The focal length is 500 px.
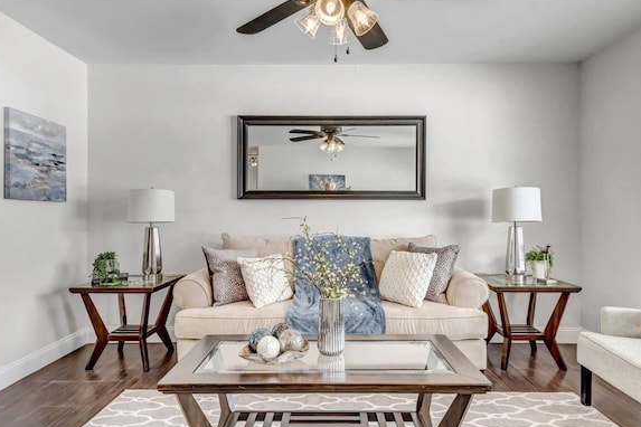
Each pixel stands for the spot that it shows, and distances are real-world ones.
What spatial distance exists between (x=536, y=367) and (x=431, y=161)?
193 cm

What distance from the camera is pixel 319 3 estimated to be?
7.21 feet

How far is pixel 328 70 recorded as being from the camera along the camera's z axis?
4545 millimetres

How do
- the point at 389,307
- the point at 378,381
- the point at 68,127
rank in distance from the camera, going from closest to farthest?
the point at 378,381
the point at 389,307
the point at 68,127

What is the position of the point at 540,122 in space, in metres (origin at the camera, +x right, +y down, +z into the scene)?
(2.02, -0.83, 4.52)

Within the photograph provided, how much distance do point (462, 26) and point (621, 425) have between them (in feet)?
9.02

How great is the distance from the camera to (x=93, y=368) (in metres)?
3.76

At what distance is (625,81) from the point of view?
3825 mm

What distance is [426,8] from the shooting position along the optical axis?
10.8ft

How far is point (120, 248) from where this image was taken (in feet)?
15.0

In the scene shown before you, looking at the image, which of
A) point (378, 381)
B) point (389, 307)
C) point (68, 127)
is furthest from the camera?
point (68, 127)

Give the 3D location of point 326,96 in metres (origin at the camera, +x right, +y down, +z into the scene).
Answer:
(0.05, -1.07, 4.55)

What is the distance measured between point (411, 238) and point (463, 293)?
797 mm

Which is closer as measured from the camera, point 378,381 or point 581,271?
point 378,381

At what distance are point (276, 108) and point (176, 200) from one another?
125cm

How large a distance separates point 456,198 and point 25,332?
365 centimetres

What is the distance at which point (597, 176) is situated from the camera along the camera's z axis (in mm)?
4201

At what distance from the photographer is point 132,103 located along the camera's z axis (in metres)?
4.59

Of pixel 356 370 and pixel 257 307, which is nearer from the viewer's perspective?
pixel 356 370

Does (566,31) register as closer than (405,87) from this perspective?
Yes

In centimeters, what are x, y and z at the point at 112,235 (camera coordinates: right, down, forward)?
(-190, 20, 458)

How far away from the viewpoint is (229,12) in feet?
11.2

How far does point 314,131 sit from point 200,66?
1.20m
